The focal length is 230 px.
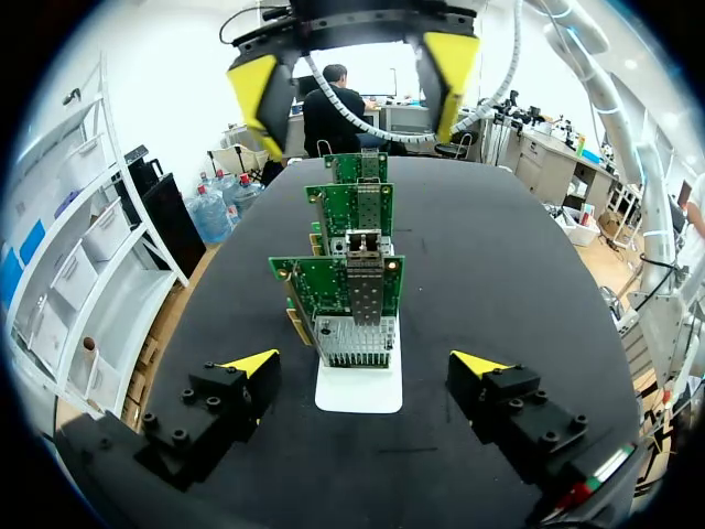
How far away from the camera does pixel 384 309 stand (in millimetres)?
131

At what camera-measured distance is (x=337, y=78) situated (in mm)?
1187

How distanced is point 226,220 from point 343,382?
5.942 ft

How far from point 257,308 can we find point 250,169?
203.5 centimetres

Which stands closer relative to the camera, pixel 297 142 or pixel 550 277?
pixel 550 277

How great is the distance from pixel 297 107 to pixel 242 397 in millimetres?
2659

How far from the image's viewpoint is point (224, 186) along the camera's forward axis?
154.1 cm

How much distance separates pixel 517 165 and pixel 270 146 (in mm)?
2344

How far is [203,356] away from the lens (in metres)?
0.214

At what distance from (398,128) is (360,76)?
79.1 cm

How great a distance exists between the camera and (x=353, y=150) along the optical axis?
169.2cm

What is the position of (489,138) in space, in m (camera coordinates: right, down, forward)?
(1.400, -1.456, 1.990)

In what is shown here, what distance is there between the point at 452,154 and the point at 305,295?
2.098 meters

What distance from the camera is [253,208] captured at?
0.446 m

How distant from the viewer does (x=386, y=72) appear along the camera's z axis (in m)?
1.907

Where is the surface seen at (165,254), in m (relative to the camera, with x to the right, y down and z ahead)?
(-1.273, -0.100, 1.089)

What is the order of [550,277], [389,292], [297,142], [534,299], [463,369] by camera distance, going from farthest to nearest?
[297,142] → [550,277] → [534,299] → [389,292] → [463,369]

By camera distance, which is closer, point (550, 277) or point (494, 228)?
point (550, 277)

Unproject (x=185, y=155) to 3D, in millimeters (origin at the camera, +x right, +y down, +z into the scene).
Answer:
(-1632, -1044, 1467)

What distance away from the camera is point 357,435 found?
0.544 ft

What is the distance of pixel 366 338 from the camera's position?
15.7cm

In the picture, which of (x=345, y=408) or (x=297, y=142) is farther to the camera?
(x=297, y=142)

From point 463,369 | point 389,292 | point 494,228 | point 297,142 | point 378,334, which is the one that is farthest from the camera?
point 297,142
